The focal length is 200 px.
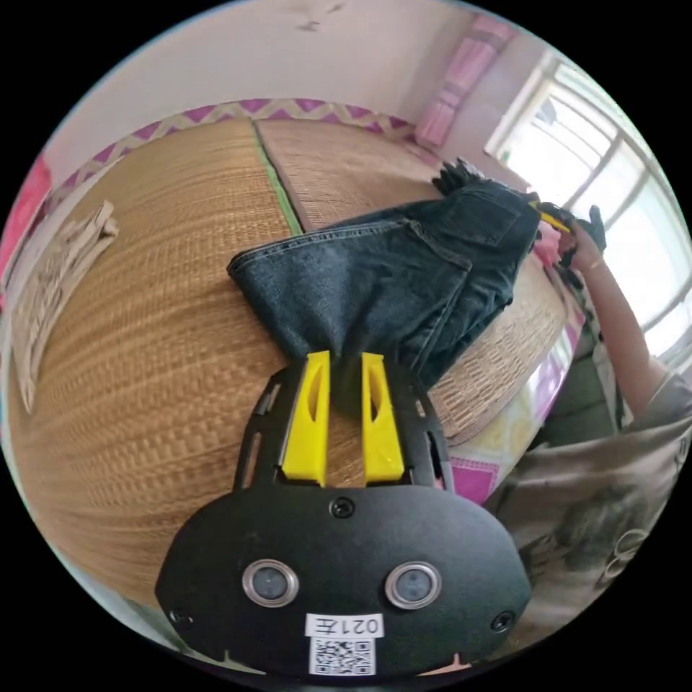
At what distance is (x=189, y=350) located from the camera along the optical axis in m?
0.258

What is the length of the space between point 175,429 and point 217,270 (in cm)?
28.8

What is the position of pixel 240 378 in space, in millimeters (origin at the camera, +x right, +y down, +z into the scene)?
(-149, 37, 258)

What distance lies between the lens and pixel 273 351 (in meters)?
0.290

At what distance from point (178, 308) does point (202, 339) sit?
8.9cm

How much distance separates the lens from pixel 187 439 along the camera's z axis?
0.687 ft

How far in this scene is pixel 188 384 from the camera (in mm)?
238

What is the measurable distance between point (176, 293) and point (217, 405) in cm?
23.0

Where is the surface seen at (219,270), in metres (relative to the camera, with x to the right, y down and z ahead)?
(-0.245, -0.156, 0.324)

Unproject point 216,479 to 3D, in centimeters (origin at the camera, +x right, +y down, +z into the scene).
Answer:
(-17.0, 16.5, 19.9)

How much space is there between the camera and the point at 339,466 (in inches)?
9.87

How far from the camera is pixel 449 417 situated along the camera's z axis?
32.5 centimetres

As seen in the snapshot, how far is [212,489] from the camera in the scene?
0.192 m

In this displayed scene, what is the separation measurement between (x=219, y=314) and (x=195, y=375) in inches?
4.19

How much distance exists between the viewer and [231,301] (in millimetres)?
307

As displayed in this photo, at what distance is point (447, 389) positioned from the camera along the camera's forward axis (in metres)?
0.349

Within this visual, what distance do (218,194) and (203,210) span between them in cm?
10.7
